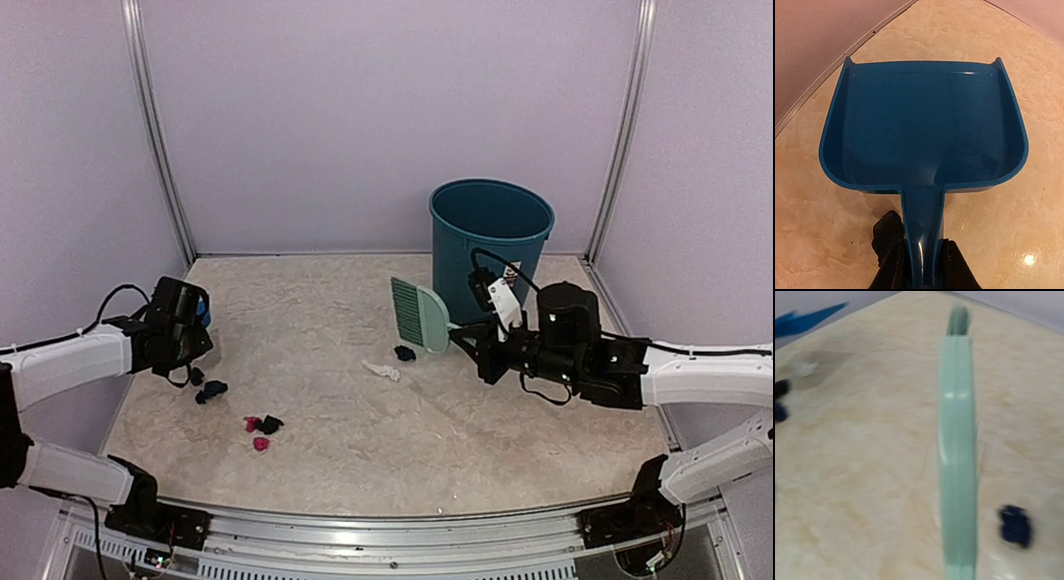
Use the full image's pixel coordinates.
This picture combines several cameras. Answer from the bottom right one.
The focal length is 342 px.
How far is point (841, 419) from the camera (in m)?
0.468
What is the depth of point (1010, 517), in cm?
32.0
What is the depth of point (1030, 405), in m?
0.461
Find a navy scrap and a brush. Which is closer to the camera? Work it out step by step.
Navy scrap: pixel (1016, 526), depth: about 31.4 cm
Brush: pixel (957, 454), depth: about 8.6 cm
Compare the depths: 8.6 < 31.4
Closer: brush
